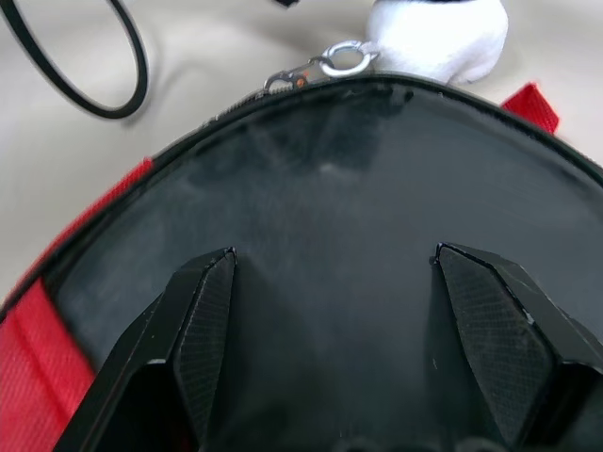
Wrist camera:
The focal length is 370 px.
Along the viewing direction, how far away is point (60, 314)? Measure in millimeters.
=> 91 mm.
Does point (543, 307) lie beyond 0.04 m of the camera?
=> Yes.
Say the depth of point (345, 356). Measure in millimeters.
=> 93 mm.
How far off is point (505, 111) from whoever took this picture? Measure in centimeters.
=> 13.0 cm.
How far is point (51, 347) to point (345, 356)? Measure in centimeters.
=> 7.1 cm.
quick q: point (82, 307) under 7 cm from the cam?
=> No.
